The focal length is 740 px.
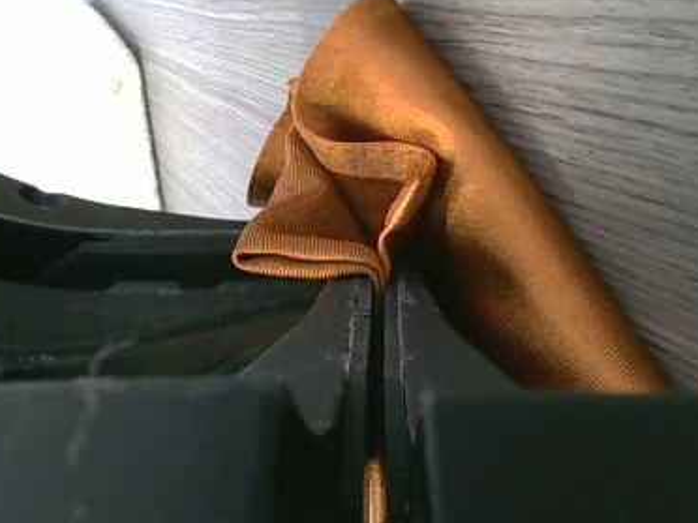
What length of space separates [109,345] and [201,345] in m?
0.018

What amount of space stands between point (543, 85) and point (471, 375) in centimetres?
5.9

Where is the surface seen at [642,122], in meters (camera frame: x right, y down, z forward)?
(0.044, -0.021, 0.106)

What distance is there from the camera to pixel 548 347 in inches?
4.84

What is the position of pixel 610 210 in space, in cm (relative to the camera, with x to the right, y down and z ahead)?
(4.3, -0.8, 11.7)

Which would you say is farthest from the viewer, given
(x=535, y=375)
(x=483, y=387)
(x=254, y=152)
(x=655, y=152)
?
(x=254, y=152)

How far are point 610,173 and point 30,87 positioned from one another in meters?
0.655

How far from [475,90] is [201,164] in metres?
0.231

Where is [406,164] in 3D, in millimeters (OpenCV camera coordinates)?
(11, -18, 135)

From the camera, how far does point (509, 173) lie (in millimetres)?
128

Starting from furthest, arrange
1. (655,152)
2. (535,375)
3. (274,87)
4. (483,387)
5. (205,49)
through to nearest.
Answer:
(205,49), (274,87), (535,375), (655,152), (483,387)

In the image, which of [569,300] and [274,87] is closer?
[569,300]

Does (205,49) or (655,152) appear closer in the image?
(655,152)

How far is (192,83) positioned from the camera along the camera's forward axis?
1.092 feet

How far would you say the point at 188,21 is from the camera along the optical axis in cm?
31.1

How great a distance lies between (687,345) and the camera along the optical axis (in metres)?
0.111

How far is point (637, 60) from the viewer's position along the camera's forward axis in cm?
10.4

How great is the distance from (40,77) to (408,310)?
25.30 inches

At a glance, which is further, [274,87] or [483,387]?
[274,87]

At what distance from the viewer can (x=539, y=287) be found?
0.122 meters

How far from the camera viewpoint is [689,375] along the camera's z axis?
0.112 m

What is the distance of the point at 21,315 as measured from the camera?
0.431 feet

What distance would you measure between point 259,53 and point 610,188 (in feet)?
0.517
